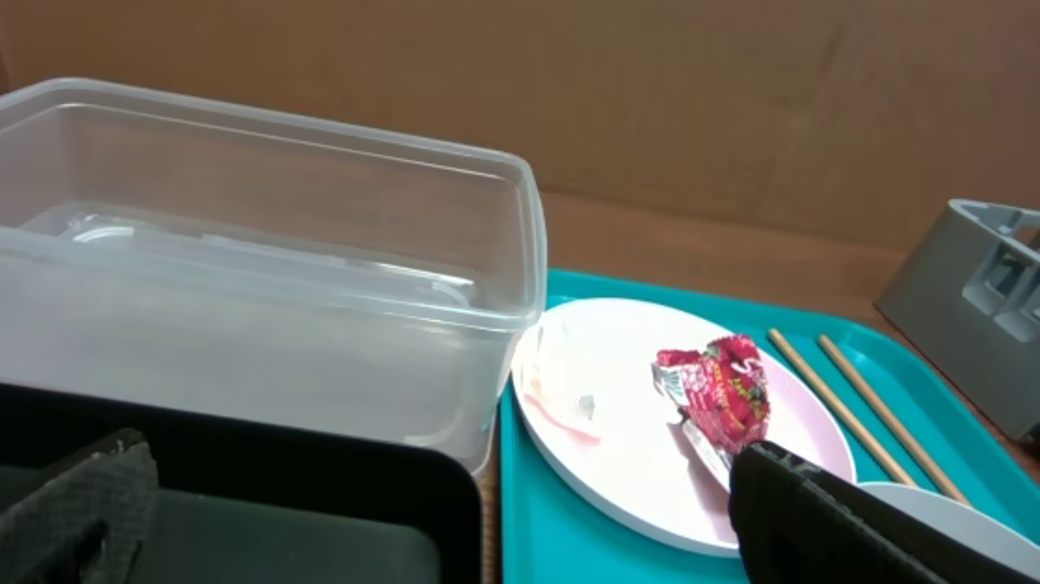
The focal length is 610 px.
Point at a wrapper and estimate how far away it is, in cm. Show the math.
Pixel: (719, 387)
Endpoints: (682, 412), (767, 393)
Size in pixels = sqrt((767 - 682)**2 + (412 - 393)**2) = 87 px
Actual size ~ 5.0 cm
Distance = focal length * actual size / size in pixels = 610 * 5.0 / 87 = 35.1 cm
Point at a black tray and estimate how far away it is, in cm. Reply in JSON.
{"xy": [222, 491], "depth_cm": 26.2}
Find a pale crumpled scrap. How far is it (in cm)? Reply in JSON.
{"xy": [566, 393], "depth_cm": 34.9}
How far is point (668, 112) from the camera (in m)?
0.577
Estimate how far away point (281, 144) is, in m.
0.398
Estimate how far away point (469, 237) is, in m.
0.416
